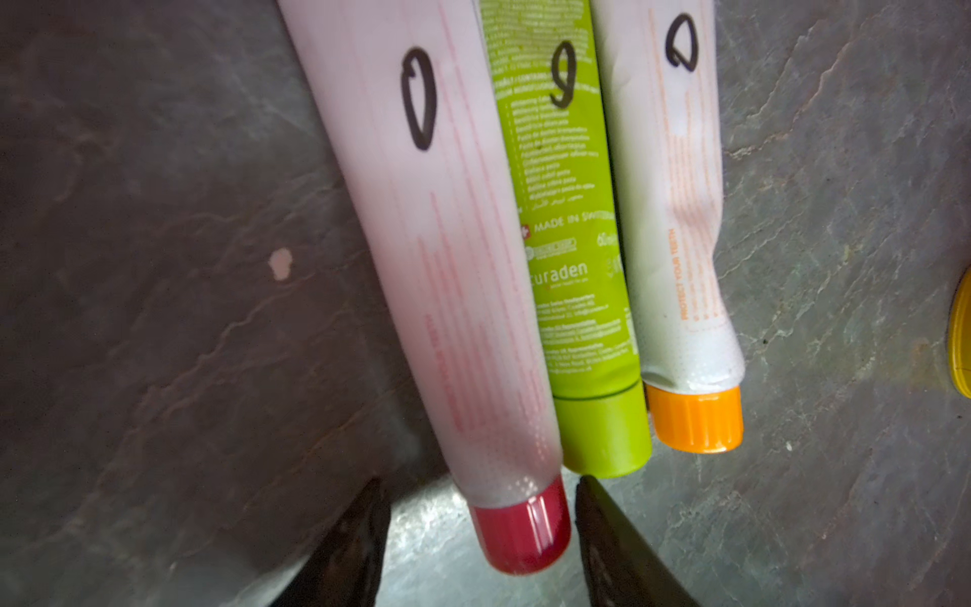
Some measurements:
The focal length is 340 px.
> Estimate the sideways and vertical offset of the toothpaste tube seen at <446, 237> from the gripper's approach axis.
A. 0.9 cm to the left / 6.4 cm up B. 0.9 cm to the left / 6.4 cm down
A
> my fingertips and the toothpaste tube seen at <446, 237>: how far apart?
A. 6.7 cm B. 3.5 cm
A
